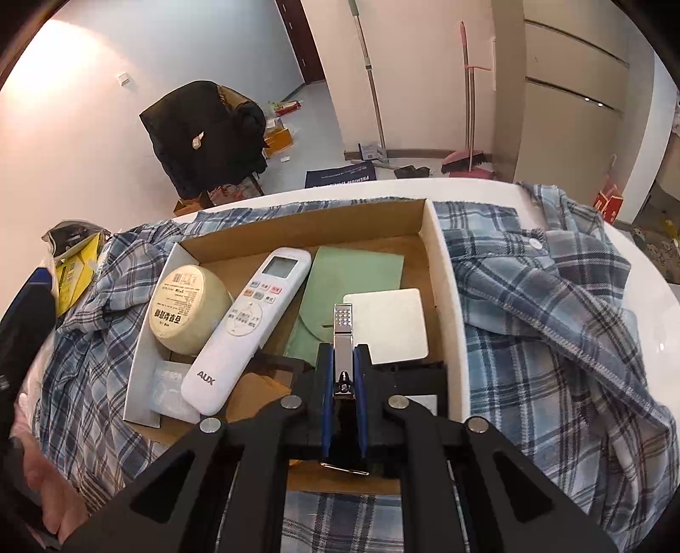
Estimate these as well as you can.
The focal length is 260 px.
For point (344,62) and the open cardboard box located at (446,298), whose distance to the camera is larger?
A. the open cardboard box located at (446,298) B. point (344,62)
B.
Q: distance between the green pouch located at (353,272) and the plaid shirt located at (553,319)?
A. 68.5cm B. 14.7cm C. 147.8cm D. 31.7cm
B.
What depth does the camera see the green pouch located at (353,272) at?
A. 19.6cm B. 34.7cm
A.
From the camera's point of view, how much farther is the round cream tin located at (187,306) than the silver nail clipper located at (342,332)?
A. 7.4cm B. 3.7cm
B.
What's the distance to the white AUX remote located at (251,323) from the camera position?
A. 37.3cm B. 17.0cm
B.
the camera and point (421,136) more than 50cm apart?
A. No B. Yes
B.
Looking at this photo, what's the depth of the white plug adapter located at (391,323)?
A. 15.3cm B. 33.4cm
A.
